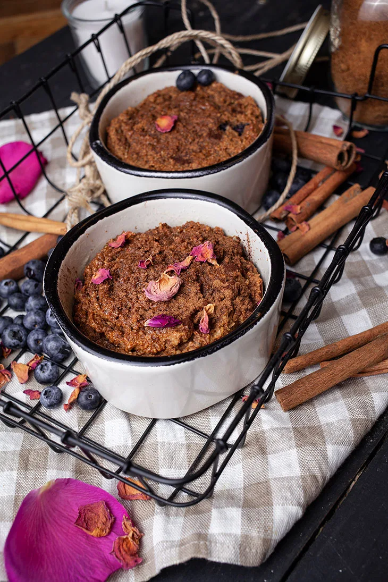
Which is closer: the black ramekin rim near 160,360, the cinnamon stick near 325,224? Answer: That would be the black ramekin rim.
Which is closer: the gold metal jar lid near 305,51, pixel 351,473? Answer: That would be pixel 351,473.
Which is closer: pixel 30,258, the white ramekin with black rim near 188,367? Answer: That would be the white ramekin with black rim near 188,367.
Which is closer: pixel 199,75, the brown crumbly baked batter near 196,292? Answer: That would be the brown crumbly baked batter near 196,292.
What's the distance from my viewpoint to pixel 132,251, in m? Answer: Looks like 0.421 m.
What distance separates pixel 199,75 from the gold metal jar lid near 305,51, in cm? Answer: Straight line: 7.1 cm.
